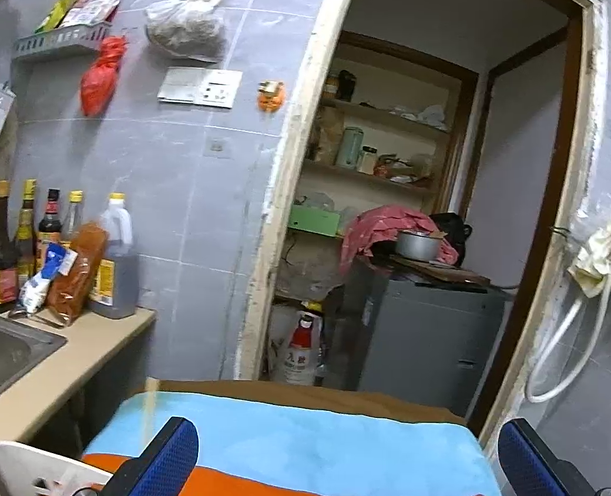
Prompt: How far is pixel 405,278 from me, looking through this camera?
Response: 119.2 centimetres

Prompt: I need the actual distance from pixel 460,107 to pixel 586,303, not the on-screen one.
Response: 153.9 centimetres

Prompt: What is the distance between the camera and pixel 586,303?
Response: 70.9 centimetres

